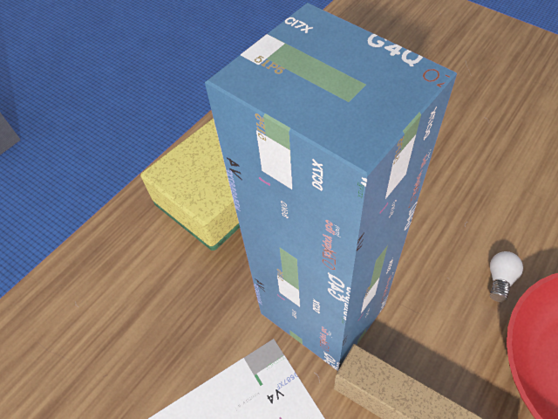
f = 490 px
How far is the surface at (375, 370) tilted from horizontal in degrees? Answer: about 0°
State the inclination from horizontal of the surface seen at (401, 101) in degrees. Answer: about 0°
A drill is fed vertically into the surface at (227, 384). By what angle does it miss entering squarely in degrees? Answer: about 0°
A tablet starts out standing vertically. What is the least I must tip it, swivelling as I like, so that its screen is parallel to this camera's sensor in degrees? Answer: about 56°
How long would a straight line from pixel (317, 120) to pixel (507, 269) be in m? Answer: about 0.234 meters
